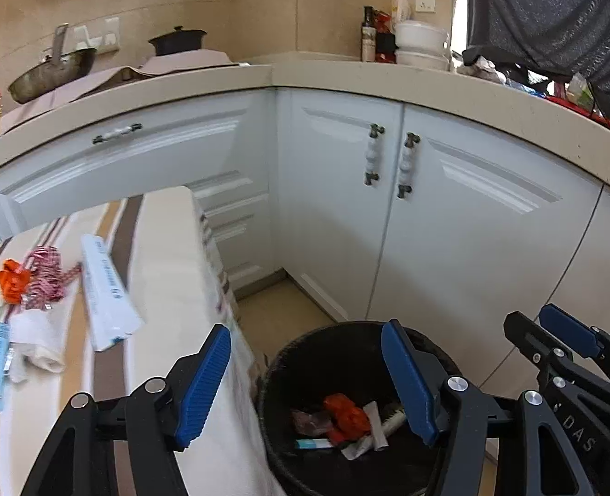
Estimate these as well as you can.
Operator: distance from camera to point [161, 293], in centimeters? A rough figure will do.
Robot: 21 centimeters
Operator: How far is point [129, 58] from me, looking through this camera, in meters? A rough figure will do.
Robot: 0.75 meters
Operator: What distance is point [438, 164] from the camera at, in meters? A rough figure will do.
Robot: 0.41 meters
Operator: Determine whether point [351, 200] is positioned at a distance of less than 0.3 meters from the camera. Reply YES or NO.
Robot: NO
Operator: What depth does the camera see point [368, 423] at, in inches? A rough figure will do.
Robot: 14 inches
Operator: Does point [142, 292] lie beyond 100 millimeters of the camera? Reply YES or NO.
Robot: YES
